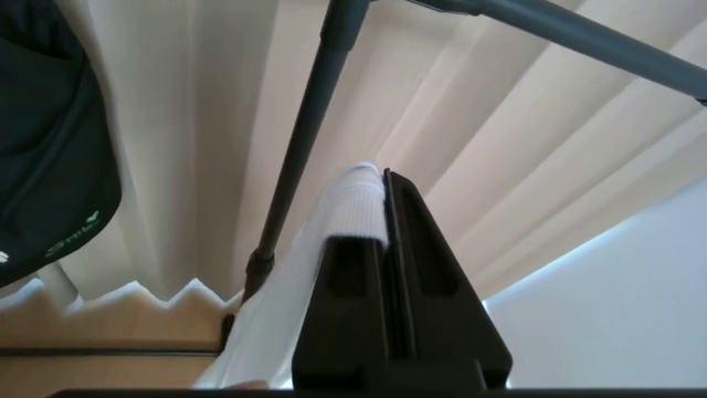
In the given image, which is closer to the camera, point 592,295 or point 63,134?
point 63,134

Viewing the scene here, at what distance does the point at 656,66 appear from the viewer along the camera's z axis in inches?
10.10

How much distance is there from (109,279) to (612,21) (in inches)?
50.04

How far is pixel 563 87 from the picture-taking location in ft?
1.92

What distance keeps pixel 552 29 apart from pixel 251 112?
0.45 m

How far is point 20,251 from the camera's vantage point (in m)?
0.49

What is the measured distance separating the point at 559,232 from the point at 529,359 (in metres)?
0.48

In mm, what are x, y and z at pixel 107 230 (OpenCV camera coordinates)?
(-582, 71, 849)

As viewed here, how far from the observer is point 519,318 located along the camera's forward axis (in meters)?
1.24

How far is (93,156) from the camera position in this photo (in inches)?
19.03

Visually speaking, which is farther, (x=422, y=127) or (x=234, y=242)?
(x=234, y=242)

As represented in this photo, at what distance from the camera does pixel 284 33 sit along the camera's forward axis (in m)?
0.47

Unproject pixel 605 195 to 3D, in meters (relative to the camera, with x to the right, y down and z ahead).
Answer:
(0.592, -0.013, 0.841)

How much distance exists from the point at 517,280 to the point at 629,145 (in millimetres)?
661

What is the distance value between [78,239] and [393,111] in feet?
1.86

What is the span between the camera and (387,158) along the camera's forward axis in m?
0.71

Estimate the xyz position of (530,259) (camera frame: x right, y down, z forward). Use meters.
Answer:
(0.550, 0.181, 1.115)

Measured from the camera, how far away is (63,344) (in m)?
0.99

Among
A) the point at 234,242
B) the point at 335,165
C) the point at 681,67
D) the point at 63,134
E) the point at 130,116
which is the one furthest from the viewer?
the point at 234,242

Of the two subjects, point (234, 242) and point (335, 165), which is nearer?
point (335, 165)

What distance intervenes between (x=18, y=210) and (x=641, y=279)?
4.111ft

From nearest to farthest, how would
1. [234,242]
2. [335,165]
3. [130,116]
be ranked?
[130,116]
[335,165]
[234,242]

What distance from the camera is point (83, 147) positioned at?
1.499 feet
